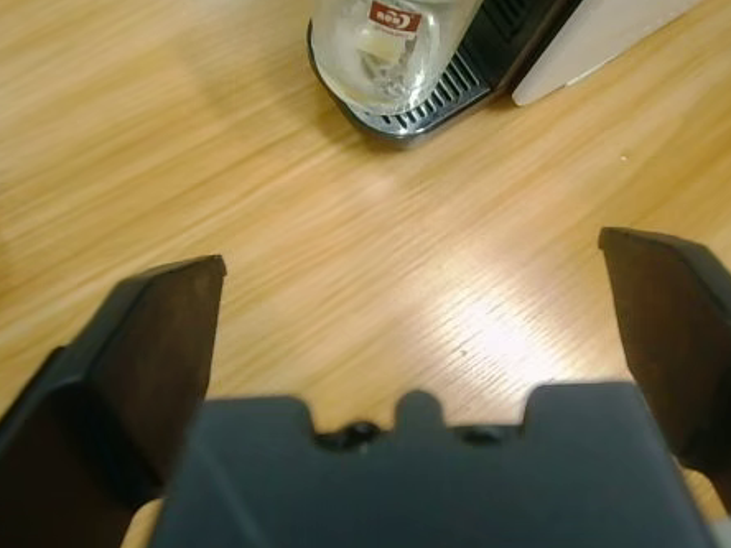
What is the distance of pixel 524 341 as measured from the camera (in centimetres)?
26.0

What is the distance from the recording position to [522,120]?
288 mm

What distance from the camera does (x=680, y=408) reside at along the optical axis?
83 millimetres

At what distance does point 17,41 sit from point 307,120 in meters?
0.141

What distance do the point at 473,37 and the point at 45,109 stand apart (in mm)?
212

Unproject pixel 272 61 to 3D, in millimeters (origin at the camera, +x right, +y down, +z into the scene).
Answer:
(-49, -113, 270)

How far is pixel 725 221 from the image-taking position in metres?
0.296

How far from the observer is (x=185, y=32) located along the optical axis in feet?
0.873

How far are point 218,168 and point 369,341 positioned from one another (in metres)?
0.115

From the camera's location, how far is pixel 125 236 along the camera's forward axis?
24.1cm

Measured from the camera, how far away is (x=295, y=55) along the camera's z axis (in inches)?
10.76

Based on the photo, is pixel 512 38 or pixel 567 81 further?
pixel 567 81

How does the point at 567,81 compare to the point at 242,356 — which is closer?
the point at 242,356

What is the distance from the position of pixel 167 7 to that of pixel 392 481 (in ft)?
0.951

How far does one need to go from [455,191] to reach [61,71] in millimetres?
205

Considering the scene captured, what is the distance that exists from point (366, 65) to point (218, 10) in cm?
11.2

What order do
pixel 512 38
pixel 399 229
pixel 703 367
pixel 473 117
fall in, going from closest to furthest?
pixel 703 367 → pixel 512 38 → pixel 399 229 → pixel 473 117

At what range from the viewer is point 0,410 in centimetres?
21.8

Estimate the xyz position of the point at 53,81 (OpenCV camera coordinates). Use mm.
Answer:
(-150, -92, 250)

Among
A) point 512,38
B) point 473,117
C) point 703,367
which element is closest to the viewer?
point 703,367

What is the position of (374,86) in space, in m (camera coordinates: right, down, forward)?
(0.004, -0.083, 0.221)

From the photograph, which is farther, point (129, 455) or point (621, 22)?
point (621, 22)

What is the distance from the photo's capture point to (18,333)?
22.5 centimetres
